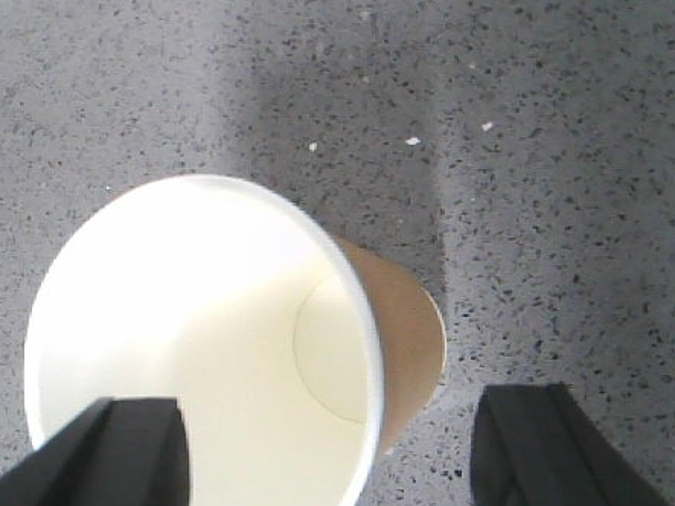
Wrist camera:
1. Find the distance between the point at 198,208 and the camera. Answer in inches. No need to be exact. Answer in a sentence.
The range from the camera to the point at 198,208 is 7in.
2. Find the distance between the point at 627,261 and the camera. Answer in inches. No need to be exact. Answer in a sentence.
The range from the camera to the point at 627,261 is 10in.
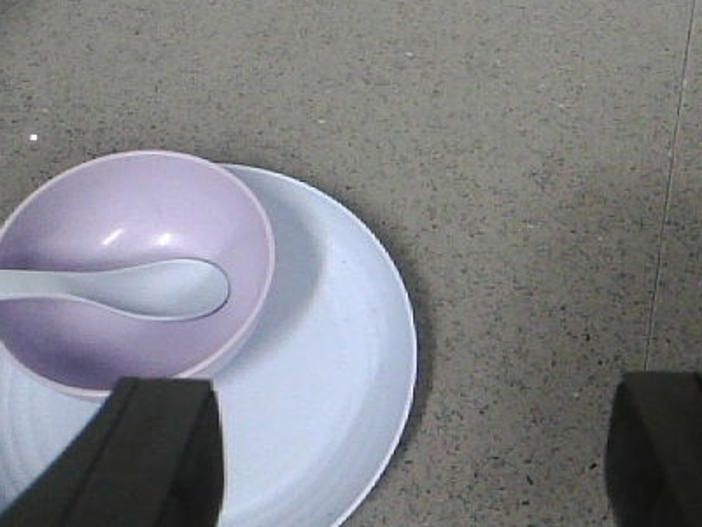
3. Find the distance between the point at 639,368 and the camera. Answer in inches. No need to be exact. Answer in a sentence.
The range from the camera to the point at 639,368 is 18in.
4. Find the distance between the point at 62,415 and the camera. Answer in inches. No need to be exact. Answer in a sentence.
The range from the camera to the point at 62,415 is 17in.
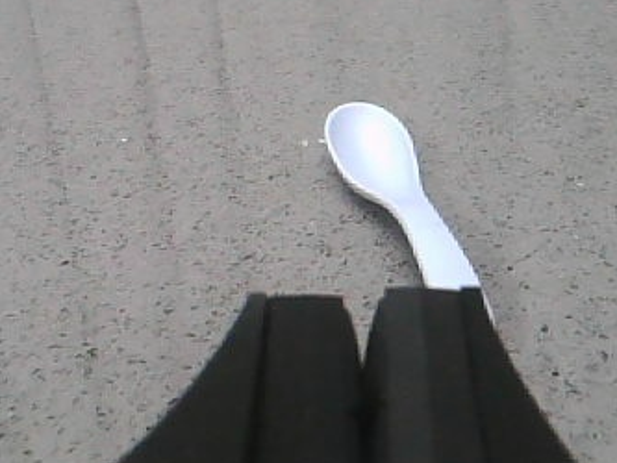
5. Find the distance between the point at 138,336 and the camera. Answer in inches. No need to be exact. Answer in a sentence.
The range from the camera to the point at 138,336 is 12in.
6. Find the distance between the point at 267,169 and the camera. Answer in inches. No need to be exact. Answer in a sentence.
The range from the camera to the point at 267,169 is 16in.
